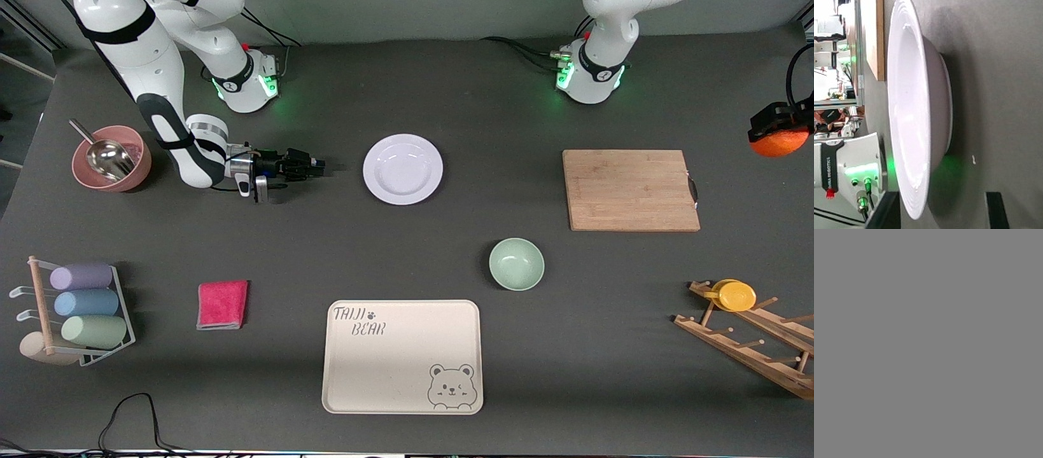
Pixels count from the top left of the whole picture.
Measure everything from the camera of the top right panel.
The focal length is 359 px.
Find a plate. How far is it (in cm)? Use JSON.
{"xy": [912, 116], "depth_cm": 41.1}
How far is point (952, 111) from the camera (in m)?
0.31
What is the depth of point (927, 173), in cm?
26.7
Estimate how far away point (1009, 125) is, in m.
0.21
